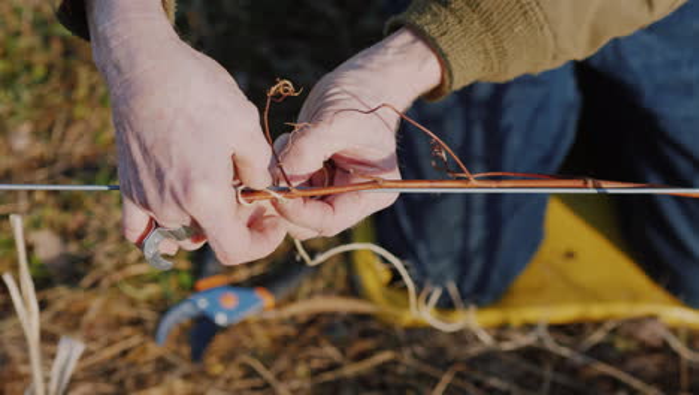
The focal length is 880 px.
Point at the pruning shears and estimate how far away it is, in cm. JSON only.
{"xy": [224, 302], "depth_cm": 89.9}
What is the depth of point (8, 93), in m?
1.08
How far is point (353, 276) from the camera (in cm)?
97.5
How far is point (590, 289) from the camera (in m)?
0.97
